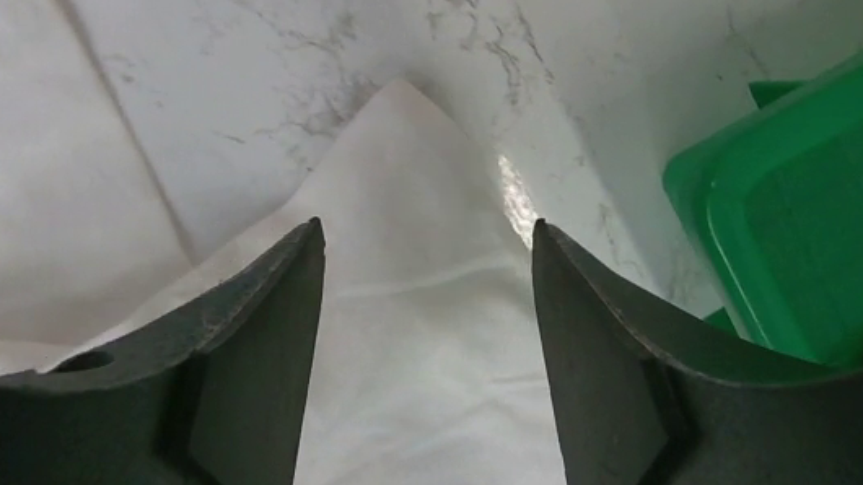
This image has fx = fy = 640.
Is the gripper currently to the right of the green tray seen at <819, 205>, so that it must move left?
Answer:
no
